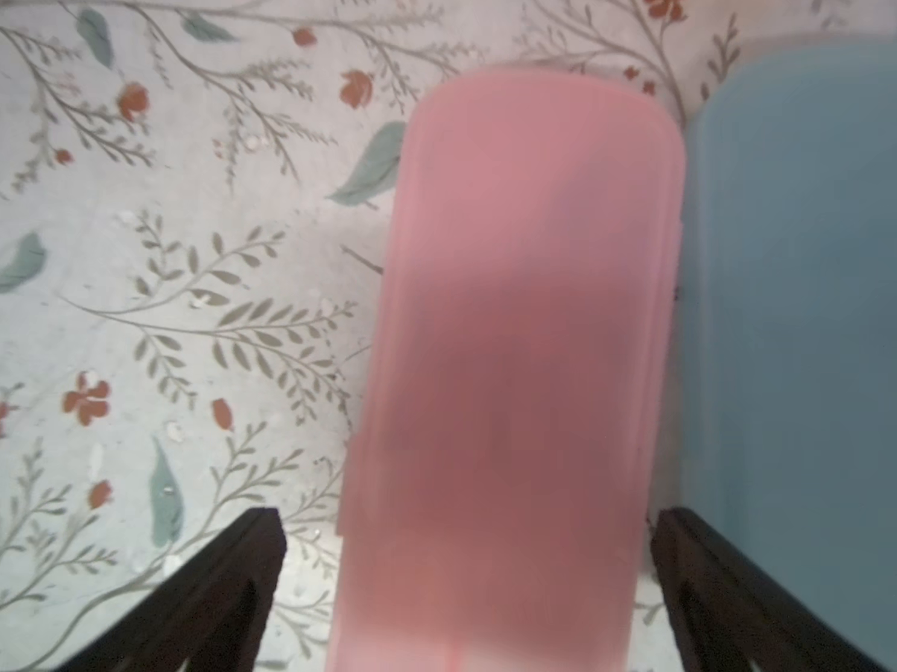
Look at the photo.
need to line up on the pink rounded plastic pencil case at x=502, y=444, how much each way
In cm, please. No need to be exact.
1 centimeter to the right, 0 centimeters up
Depth to the pink rounded plastic pencil case at x=502, y=444, please.
A) 23 centimeters B) 6 centimeters C) 12 centimeters D) 45 centimeters
C)
